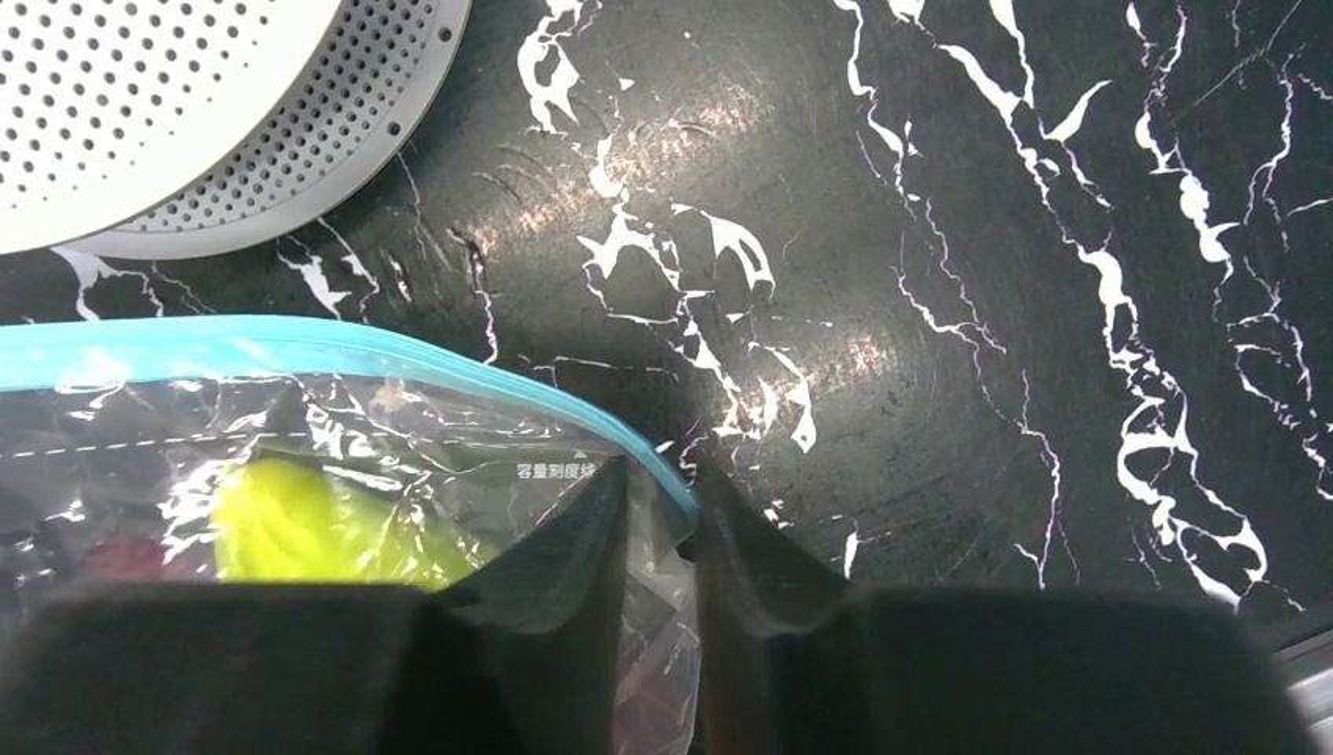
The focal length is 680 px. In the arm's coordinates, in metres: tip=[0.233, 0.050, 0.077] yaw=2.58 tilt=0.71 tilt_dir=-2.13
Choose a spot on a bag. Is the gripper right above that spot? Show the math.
Bag: pixel (233, 447)
Where the gripper would land: (660, 411)
Offset right in the picture ≈ -0.101 m
Offset up in the picture ≈ 0.004 m
Picture right, in the arm's axes = (cos(yaw), sin(yaw)) = (cos(2.58), sin(2.58)) = (-0.846, 0.533)
Picture up, in the arm's axes = (-sin(yaw), cos(yaw)) = (-0.533, -0.846)
Move = offset right · picture right + offset up · picture up = -0.101 · (-0.846, 0.533) + 0.004 · (-0.533, -0.846) = (0.083, -0.057) m
Goal = tip + move = (0.233, 0.050) + (0.083, -0.057) = (0.316, -0.007) m
Distance to move = √(0.083² + (-0.057)²) = 0.101 m
Lined up (within 0.02 m)? 0.101 ≥ 0.02, so no
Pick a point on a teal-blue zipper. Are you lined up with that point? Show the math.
Teal-blue zipper: pixel (214, 346)
Where the gripper would land: (660, 411)
Offset right in the picture ≈ -0.094 m
Offset up in the picture ≈ 0.028 m
Picture right, in the arm's axes = (cos(yaw), sin(yaw)) = (cos(2.58), sin(2.58)) = (-0.846, 0.533)
Picture up, in the arm's axes = (-sin(yaw), cos(yaw)) = (-0.533, -0.846)
Move = offset right · picture right + offset up · picture up = -0.094 · (-0.846, 0.533) + 0.028 · (-0.533, -0.846) = (0.065, -0.074) m
Goal = tip + move = (0.233, 0.050) + (0.065, -0.074) = (0.298, -0.024) m
Distance to move = √(0.065² + (-0.074)²) = 0.098 m
Lined up (within 0.02 m)? 0.098 ≥ 0.02, so no
